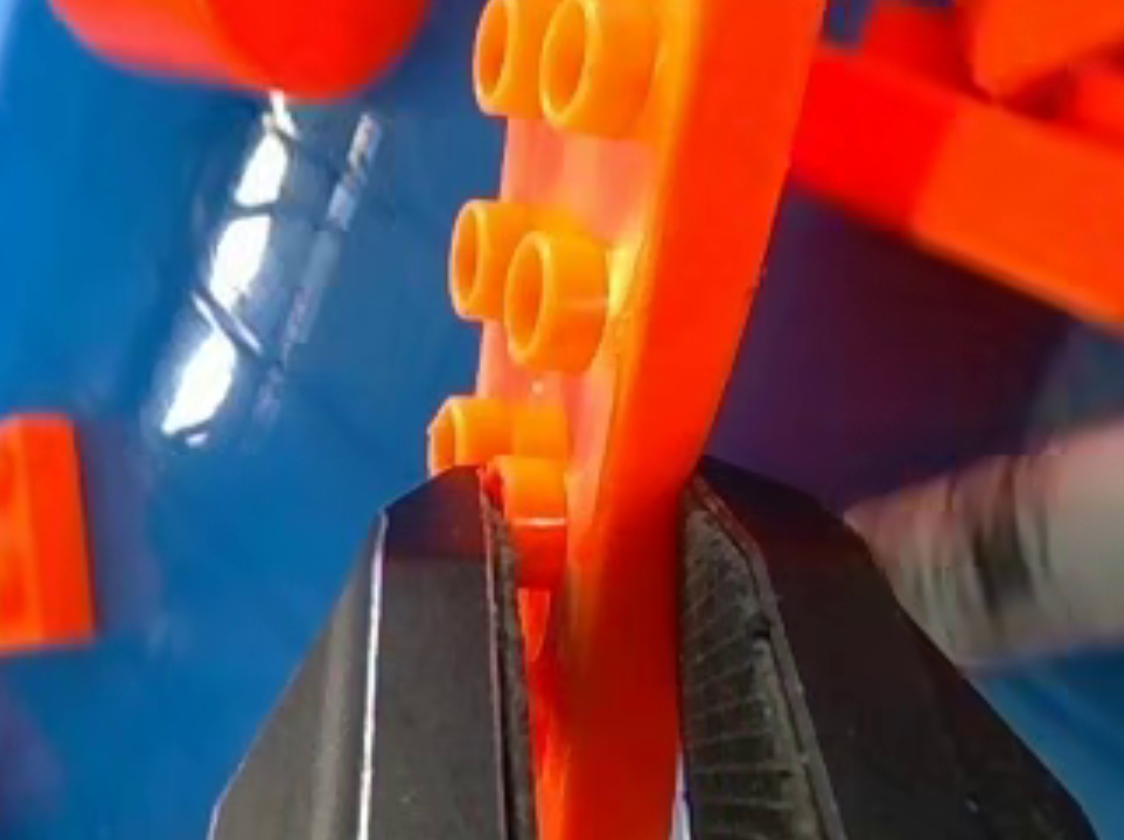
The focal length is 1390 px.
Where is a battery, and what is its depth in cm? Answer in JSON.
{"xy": [1062, 526], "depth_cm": 9.2}
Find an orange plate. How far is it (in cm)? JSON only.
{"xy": [635, 344], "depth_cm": 8.9}
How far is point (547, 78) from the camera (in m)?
0.09
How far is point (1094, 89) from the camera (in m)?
0.09
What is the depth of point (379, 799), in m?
0.06
